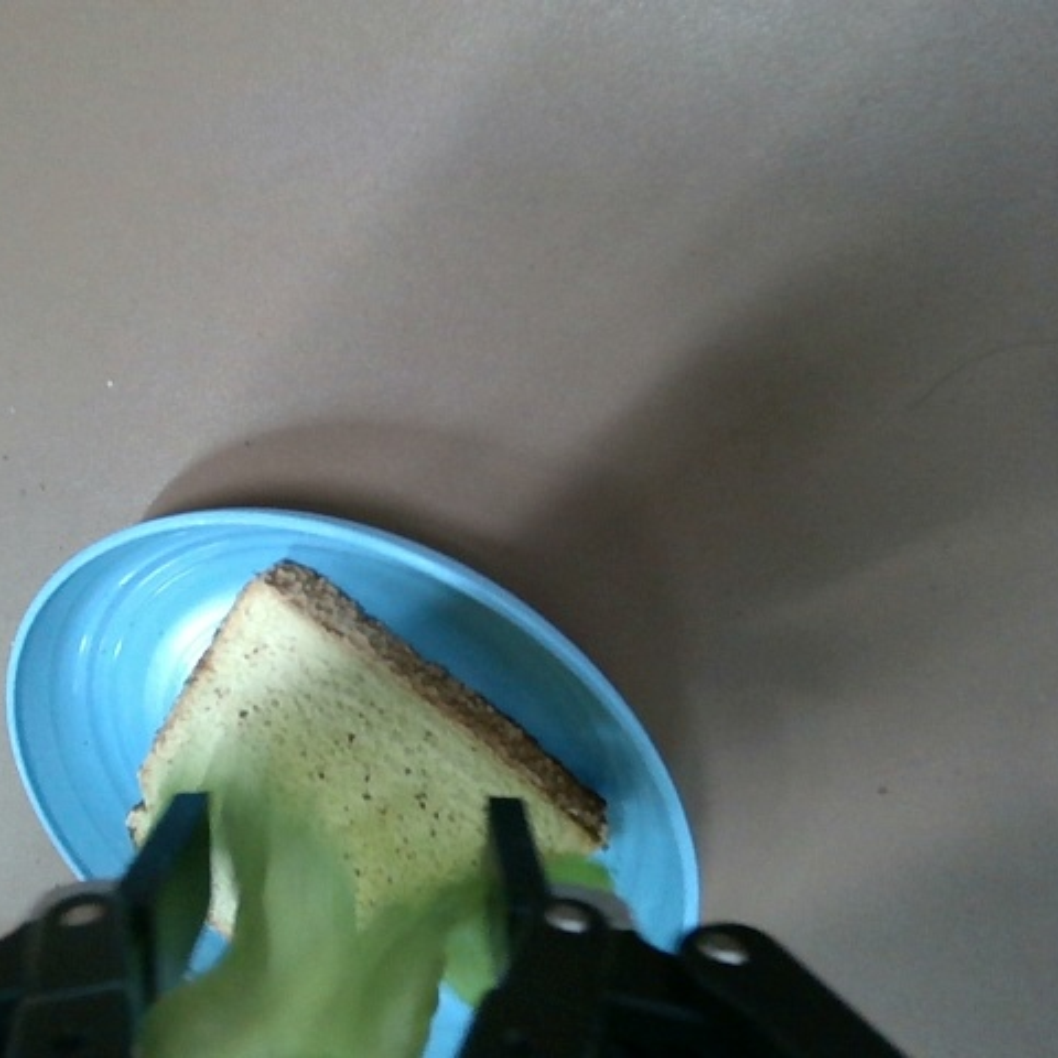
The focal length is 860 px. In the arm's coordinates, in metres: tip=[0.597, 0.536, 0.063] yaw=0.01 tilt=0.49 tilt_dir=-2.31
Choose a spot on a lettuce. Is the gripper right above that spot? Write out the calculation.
Lettuce: pixel (294, 948)
Where the gripper would land: (352, 842)
Error right in the image ≈ -0.004 m
Error up in the image ≈ -0.008 m
Image right, in the arm's axes = (cos(yaw), sin(yaw)) = (cos(0.01), sin(0.01)) = (1.000, 0.010)
Image up, in the arm's axes = (-sin(yaw), cos(yaw)) = (-0.010, 1.000)
Move = error right × image right + error up × image up = -0.004 × (1.000, 0.010) + (-0.008) × (-0.010, 1.000) = (-0.004, -0.008) m
New position = tip + move = (0.597, 0.536) + (-0.004, -0.008) = (0.593, 0.528) m
Length of the move = √((-0.004)² + (-0.008)²) = 0.009 m
Lined up (within 0.02 m)? 0.009 < 0.02, so yes
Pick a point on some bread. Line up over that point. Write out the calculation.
Bread: pixel (360, 739)
Where the gripper would land: (352, 842)
Error right in the image ≈ -0.017 m
Error up in the image ≈ -0.015 m (measured in the arm's xy plane; from this camera angle, the point appears above the landing spot)
Image right, in the arm's axes = (cos(yaw), sin(yaw)) = (cos(0.01), sin(0.01)) = (1.000, 0.010)
Image up, in the arm's axes = (-sin(yaw), cos(yaw)) = (-0.010, 1.000)
Move = error right × image right + error up × image up = -0.017 × (1.000, 0.010) + (-0.015) × (-0.010, 1.000) = (-0.017, -0.015) m
New position = tip + move = (0.597, 0.536) + (-0.017, -0.015) = (0.580, 0.521) m
Length of the move = √((-0.017)² + (-0.015)²) = 0.023 m
Lined up before the move (within 0.02 m)? 0.023 ≥ 0.02, so no
